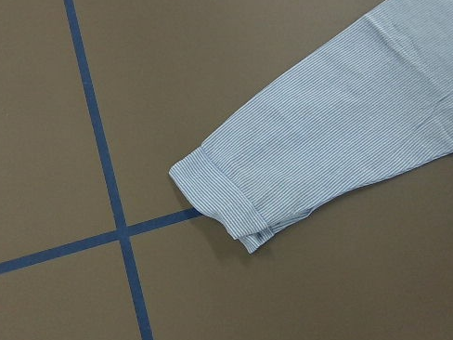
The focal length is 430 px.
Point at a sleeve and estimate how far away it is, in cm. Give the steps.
Location: (407, 88)
Opposite edges: (330, 41), (412, 167)
Size in pixels = sqrt((412 - 330)^2 + (167 - 41)^2) = 150 px
True size: about 16.1 cm
Depth = focal length * true size / size in pixels = 430 * 16.1 / 150 = 46.2 cm
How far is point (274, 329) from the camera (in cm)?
39.2
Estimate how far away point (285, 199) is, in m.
0.421
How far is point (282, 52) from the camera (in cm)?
47.7
